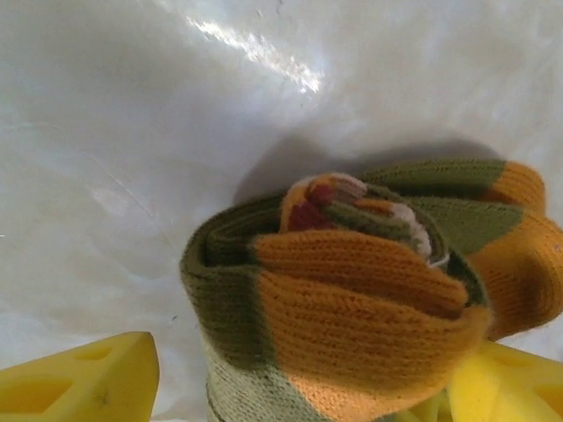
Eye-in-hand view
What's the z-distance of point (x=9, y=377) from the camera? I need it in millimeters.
74 mm

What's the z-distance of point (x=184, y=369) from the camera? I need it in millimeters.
133 mm

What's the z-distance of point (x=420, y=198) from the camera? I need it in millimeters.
121 mm

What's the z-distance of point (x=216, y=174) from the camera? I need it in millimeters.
105 mm

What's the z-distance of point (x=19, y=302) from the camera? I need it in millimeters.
100 mm

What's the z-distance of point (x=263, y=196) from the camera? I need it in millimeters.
112 mm

